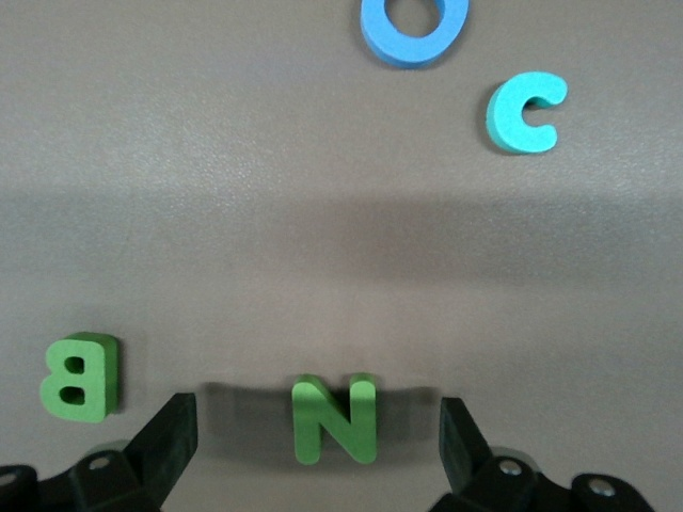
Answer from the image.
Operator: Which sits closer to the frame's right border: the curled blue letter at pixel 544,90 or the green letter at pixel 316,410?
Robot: The curled blue letter.
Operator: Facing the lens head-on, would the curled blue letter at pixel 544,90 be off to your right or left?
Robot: Left.
